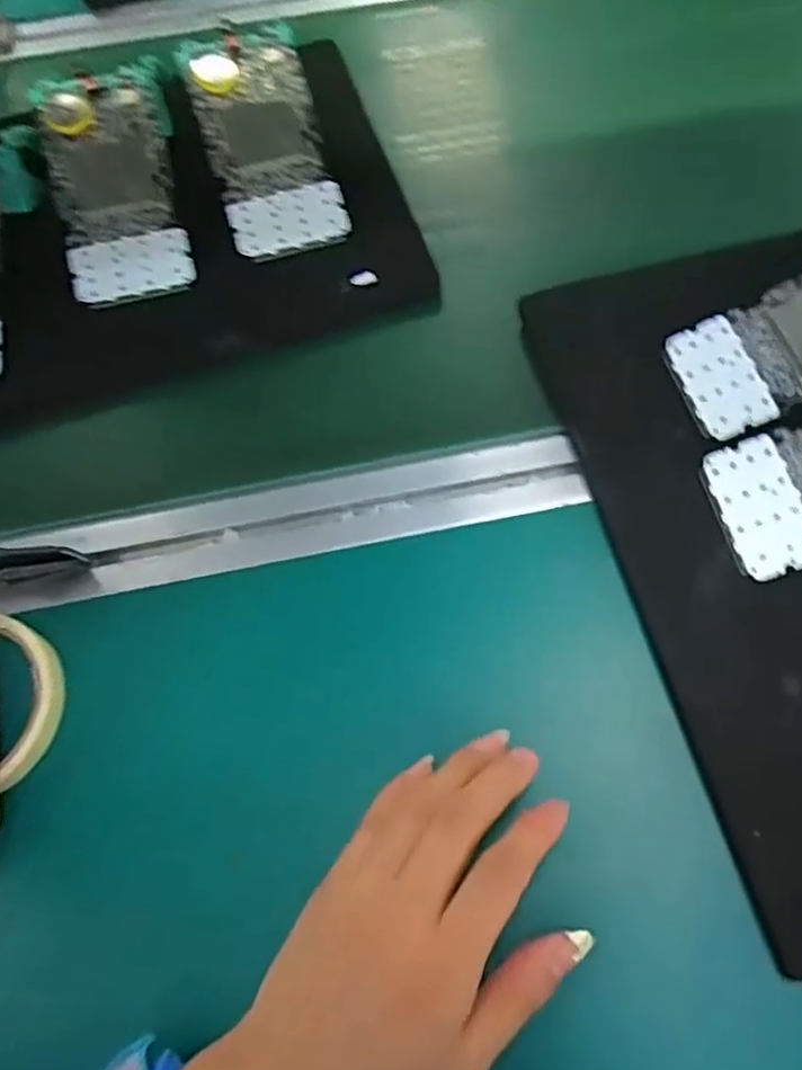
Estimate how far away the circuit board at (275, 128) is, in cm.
42.0
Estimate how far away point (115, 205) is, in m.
0.402
